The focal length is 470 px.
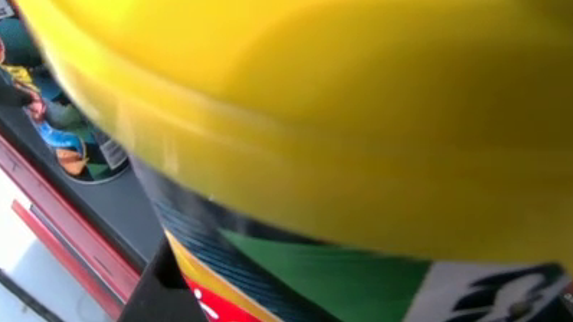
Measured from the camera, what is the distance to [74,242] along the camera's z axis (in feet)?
1.267

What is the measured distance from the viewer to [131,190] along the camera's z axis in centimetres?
40.3

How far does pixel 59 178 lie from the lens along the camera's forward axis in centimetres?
40.2

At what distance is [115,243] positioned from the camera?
1.196ft

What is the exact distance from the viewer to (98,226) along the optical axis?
374 millimetres

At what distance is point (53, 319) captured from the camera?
48.27 inches

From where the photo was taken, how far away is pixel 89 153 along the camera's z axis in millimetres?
372

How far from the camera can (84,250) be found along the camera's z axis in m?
0.381
